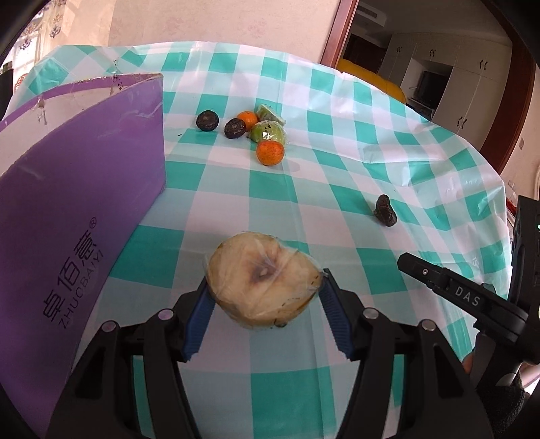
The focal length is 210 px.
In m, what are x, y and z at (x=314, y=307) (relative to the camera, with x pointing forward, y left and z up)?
(0.152, -0.035, -0.067)

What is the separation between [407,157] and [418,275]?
13.01 inches

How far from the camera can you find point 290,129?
0.387 metres

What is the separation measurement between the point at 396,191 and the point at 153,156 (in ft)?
1.285

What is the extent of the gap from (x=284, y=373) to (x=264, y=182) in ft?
0.677

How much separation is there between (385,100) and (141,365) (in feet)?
2.118

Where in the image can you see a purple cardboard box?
(78, 188)

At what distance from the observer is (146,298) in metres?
0.124

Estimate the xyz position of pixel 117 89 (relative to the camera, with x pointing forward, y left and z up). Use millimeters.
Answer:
(142, 161, 141)

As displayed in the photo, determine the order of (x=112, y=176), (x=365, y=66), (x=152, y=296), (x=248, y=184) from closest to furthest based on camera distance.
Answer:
(x=112, y=176) → (x=152, y=296) → (x=248, y=184) → (x=365, y=66)

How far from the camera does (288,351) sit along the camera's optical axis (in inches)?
4.88

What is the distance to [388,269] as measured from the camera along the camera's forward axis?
19.7 cm

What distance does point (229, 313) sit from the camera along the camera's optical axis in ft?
0.297

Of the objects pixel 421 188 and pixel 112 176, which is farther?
pixel 421 188

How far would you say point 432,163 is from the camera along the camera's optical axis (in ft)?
1.127

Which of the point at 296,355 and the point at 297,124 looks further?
the point at 297,124

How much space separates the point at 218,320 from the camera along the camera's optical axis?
0.423 feet

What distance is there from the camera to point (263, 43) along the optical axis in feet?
1.920
